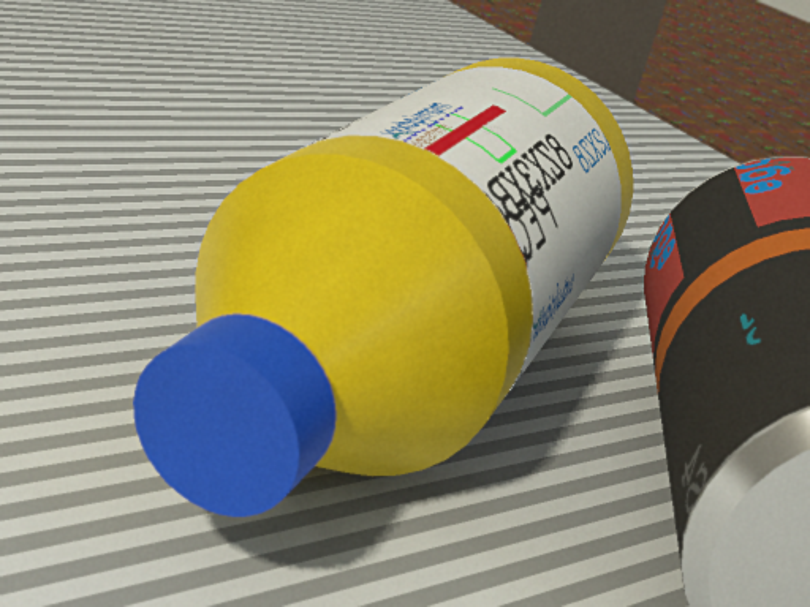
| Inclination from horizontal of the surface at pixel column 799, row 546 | 90° |
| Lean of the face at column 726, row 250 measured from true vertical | 37° |
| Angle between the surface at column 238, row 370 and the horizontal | 90° |
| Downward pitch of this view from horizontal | 27° |
